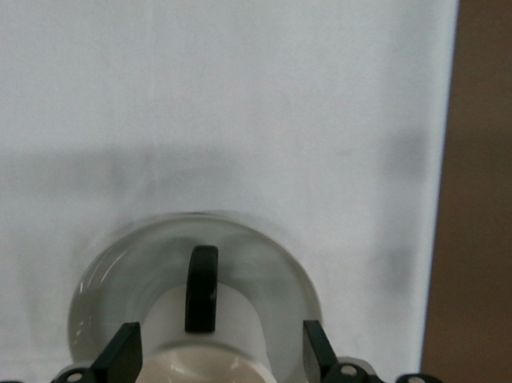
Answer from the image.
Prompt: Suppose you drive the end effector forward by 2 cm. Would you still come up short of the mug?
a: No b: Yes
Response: b

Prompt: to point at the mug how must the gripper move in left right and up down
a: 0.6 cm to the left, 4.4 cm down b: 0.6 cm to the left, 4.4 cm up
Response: a

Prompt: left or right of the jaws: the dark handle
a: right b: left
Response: b

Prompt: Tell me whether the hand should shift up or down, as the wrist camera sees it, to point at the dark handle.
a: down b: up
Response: b

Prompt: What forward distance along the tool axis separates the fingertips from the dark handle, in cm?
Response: 2.4 cm.

